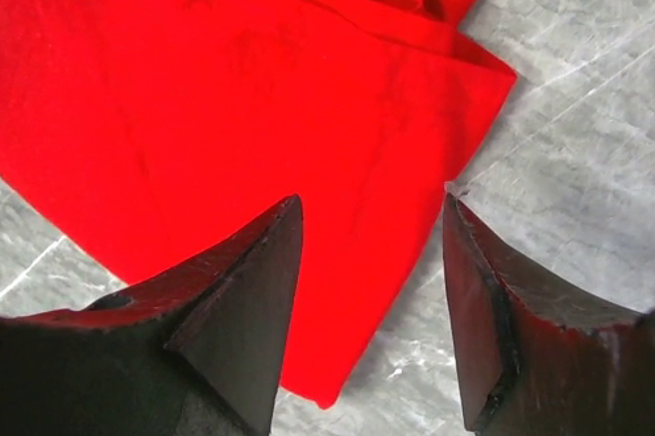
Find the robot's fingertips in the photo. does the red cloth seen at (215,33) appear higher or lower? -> The red cloth seen at (215,33) is higher in the photo.
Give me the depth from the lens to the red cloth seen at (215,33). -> 20.3 cm.
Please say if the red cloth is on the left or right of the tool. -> From what I can see, left.
